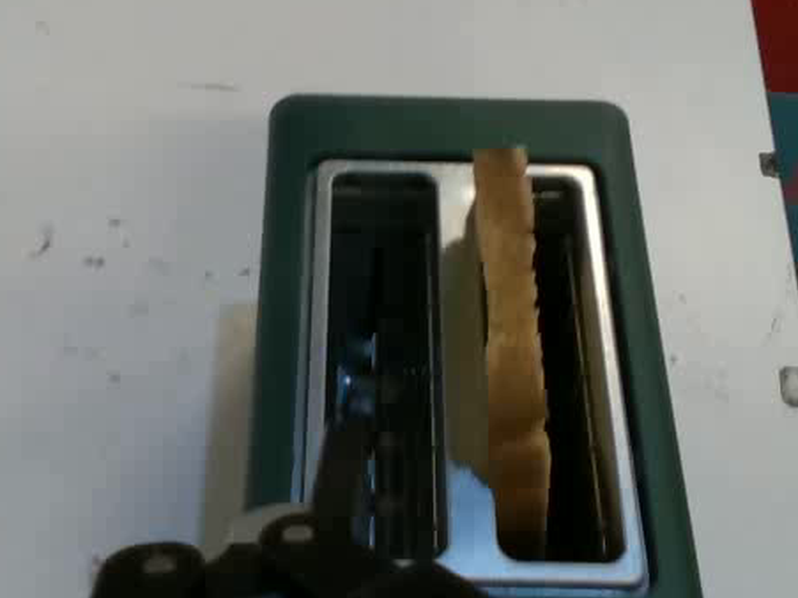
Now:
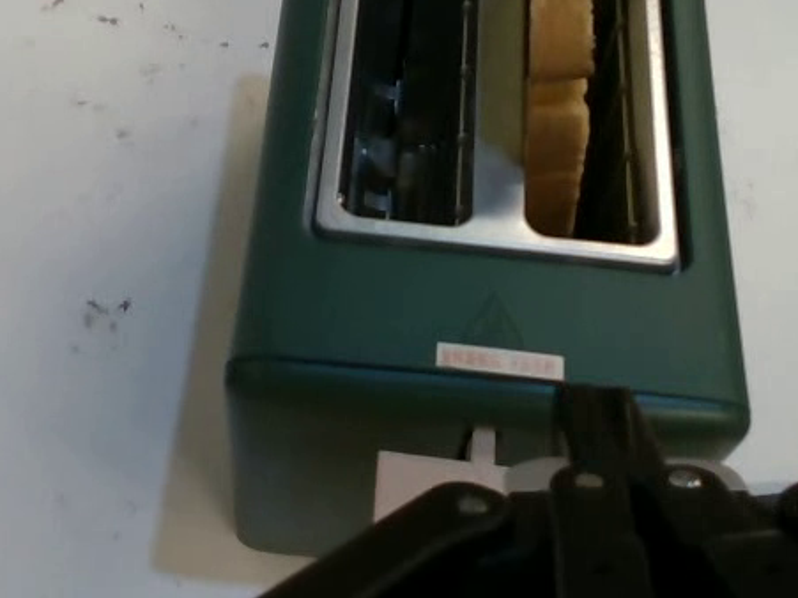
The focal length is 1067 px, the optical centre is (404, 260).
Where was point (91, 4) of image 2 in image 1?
[77, 246]
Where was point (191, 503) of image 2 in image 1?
out of view
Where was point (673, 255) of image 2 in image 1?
[641, 572]
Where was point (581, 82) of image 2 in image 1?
[538, 420]
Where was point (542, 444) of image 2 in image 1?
out of view
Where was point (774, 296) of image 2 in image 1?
[753, 491]
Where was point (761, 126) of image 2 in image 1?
[728, 313]
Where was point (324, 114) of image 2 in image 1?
[302, 445]
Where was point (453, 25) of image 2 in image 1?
[422, 284]
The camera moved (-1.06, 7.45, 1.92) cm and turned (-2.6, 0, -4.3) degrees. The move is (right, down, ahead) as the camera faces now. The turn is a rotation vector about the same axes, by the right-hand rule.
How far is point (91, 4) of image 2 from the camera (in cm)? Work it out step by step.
In image 1: (77, 246)
Lens distortion: small
With the camera's turn undone = (77, 246) rotated by (2.6, 0, 4.3) degrees = (80, 173)
Parallax in y = 173 − 4 = 169 px
Pixels from centre = 173 − 260 = -87 px
Depth = (focal length × move down − pixels from centre × move ahead) ÷ parallax = (1067 × 7.45 − (-87) × 1.92) ÷ 169 = (7949.15 − (-167.04)) ÷ 169 = 8116.19 ÷ 169 = 48.0 cm
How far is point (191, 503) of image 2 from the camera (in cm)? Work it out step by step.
In image 1: out of view, so can't triangulate
Estimated depth ≈ 38.4 cm
